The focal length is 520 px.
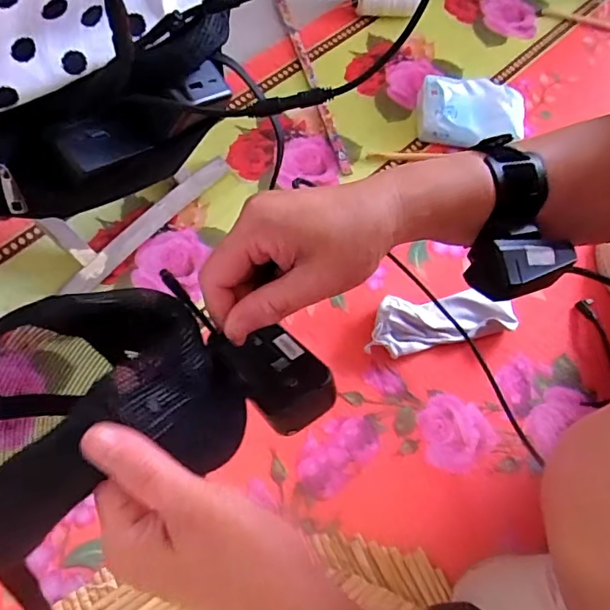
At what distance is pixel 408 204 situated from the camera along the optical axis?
0.944 ft

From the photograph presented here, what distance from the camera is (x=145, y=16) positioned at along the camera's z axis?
0.369 m

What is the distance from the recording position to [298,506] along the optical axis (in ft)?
1.747

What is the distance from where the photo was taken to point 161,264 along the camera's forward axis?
64.0 centimetres

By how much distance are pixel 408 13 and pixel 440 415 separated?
26.03 inches

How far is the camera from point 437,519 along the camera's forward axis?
547mm

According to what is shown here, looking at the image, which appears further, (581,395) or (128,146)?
(581,395)

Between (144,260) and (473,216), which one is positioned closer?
(473,216)

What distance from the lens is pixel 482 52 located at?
831 millimetres

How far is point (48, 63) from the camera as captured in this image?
34.5cm

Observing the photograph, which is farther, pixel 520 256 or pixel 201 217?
pixel 201 217

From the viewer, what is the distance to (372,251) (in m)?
0.284

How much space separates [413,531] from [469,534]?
5.9 cm

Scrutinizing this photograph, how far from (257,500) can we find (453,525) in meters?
0.206

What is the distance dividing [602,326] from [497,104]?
33.1cm

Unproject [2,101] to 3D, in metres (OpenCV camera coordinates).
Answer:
(-0.193, -0.130, 0.334)

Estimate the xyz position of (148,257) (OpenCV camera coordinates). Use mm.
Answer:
(-191, -58, 639)

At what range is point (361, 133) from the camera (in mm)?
746

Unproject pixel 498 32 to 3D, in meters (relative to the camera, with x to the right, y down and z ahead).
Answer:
(0.318, -0.448, 0.860)

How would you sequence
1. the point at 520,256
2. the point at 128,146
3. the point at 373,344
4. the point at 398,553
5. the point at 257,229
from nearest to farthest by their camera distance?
1. the point at 257,229
2. the point at 520,256
3. the point at 128,146
4. the point at 398,553
5. the point at 373,344

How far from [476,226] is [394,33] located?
657 mm

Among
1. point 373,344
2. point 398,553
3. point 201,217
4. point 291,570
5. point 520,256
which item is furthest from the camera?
point 201,217

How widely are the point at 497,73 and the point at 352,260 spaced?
2.272 feet
